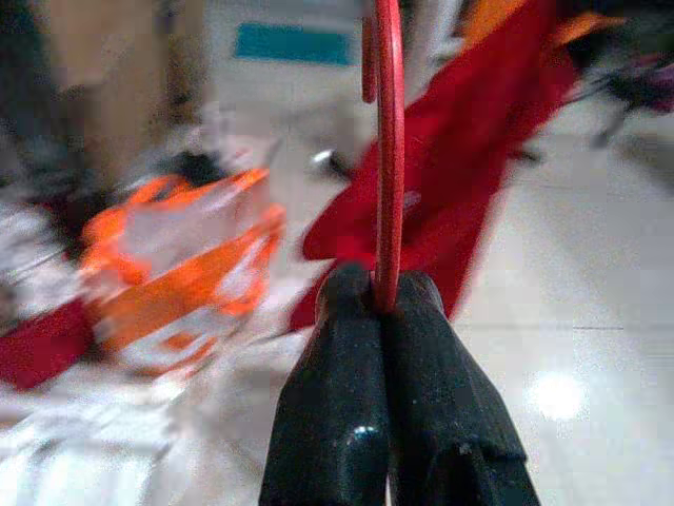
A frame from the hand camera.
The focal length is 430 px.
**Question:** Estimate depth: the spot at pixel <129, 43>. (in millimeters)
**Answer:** 899

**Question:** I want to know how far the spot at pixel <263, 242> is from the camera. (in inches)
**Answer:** 31.6

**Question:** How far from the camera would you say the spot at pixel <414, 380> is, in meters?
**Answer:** 0.062

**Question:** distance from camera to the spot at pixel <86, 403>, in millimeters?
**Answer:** 730

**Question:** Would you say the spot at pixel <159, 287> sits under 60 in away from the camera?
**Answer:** Yes

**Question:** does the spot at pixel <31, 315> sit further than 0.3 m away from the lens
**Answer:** Yes

